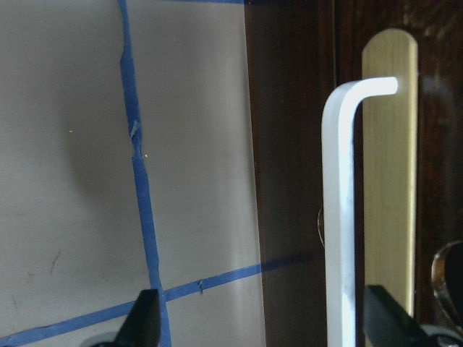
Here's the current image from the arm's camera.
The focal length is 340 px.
<question>Find the pale bar handle and give the pixel. Not visible? Then just say "not visible".</question>
<answer>column 340, row 217</answer>
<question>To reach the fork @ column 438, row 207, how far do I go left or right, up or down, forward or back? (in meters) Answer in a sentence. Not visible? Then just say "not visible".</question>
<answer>not visible</answer>
